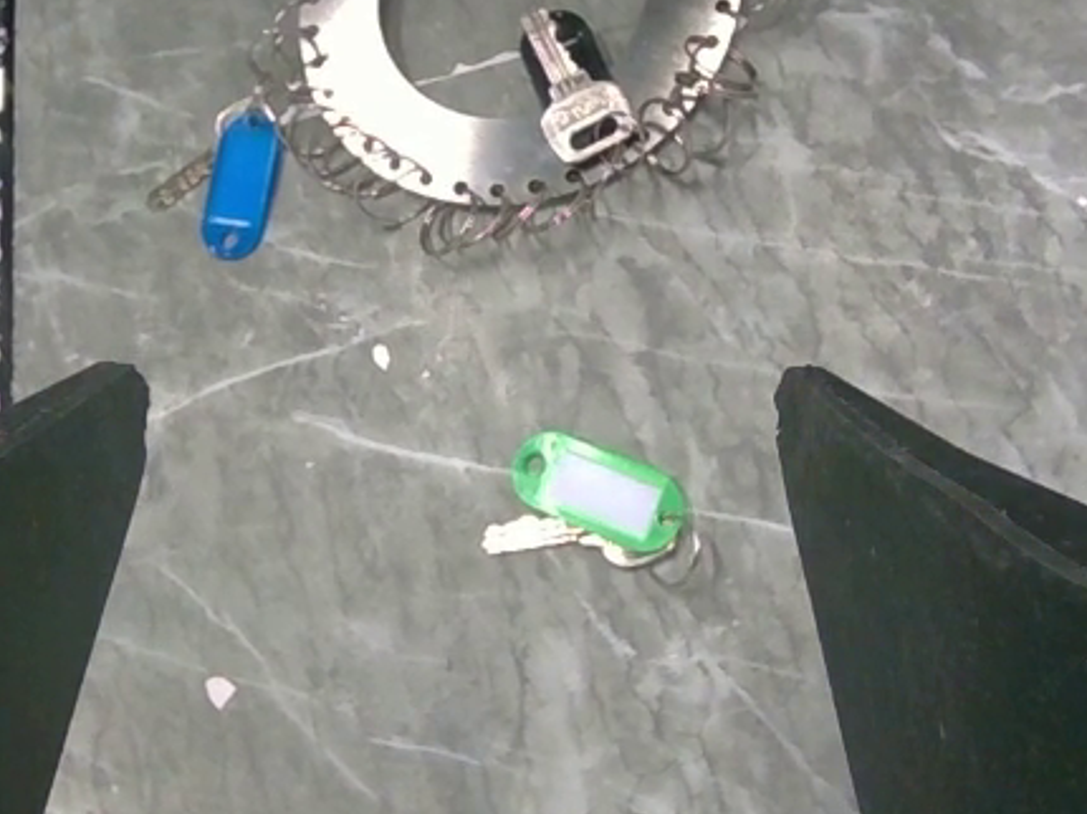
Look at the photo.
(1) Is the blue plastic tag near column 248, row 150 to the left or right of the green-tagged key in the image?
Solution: Left
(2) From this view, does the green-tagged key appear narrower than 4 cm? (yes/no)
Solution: Yes
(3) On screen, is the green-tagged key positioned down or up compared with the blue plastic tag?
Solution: Down
